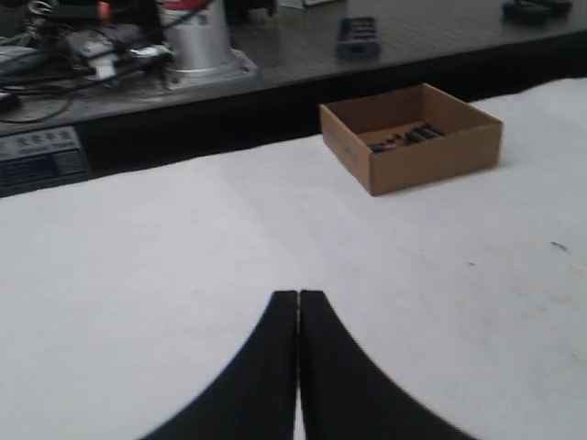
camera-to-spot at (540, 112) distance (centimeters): 60.6
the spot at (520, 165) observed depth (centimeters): 49.6
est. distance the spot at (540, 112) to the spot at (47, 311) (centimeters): 61.3
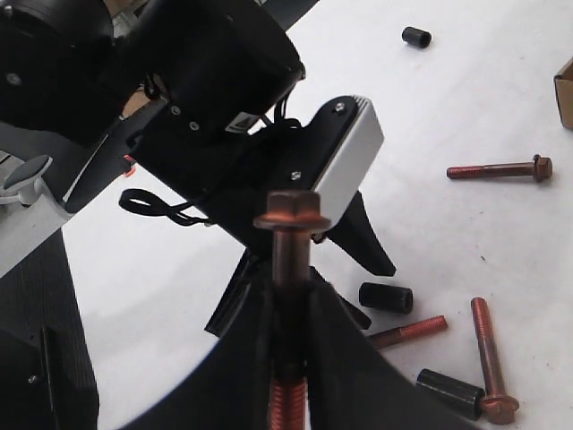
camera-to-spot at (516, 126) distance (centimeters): 35.2
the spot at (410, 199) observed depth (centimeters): 35.6
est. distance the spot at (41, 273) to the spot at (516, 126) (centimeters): 57.4
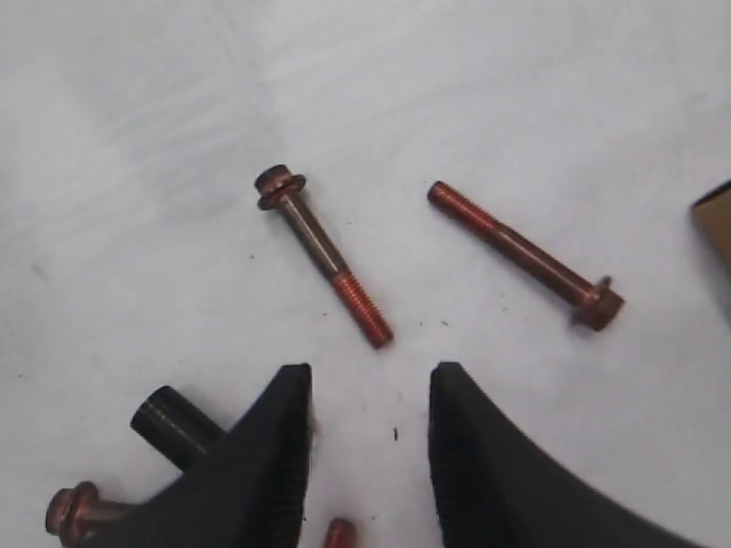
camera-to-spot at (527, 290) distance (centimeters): 20.2
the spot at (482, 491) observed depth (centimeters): 7.6
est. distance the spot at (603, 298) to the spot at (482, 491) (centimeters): 13.5
